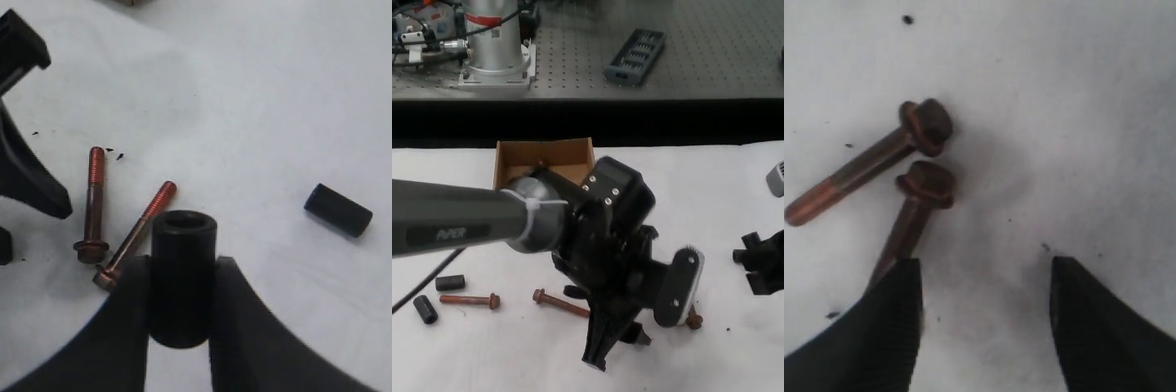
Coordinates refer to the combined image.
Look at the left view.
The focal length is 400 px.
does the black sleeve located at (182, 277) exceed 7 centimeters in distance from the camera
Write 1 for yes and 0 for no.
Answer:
1
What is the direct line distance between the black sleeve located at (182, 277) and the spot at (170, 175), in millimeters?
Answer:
The distance is about 152 millimeters.
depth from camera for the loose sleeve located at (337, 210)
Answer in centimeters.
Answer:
It's about 23.6 centimeters away.
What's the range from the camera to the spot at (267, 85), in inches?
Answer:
About 10.8 inches.
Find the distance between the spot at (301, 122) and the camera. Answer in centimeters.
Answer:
Close to 26.6 centimeters.
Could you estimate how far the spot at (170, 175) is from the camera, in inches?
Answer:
Close to 10.0 inches.
